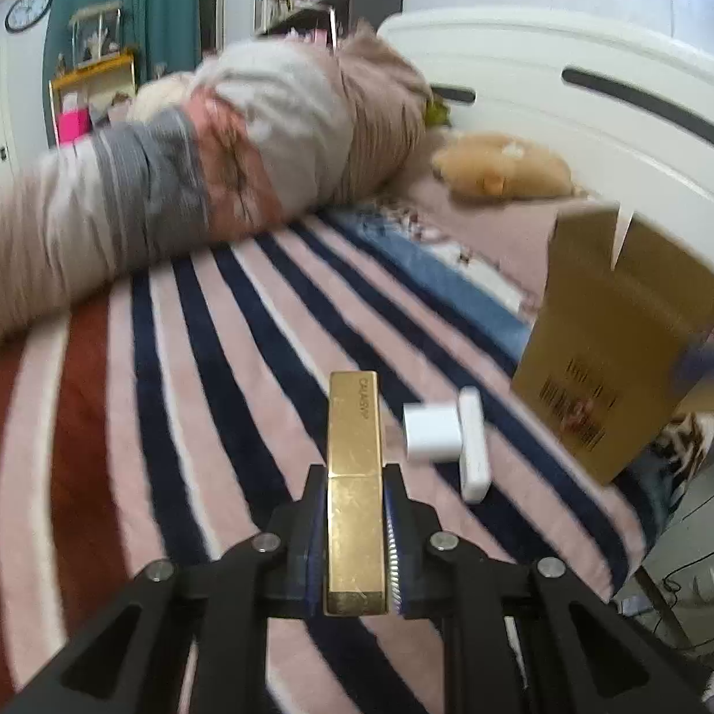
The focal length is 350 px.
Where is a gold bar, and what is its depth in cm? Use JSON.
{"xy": [356, 560], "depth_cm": 9.0}
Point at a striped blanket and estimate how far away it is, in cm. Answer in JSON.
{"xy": [151, 423], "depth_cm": 27.9}
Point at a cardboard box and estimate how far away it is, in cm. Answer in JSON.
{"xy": [613, 331], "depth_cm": 18.7}
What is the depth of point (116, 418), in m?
0.28
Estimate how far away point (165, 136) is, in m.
0.36
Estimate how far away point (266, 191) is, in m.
0.48
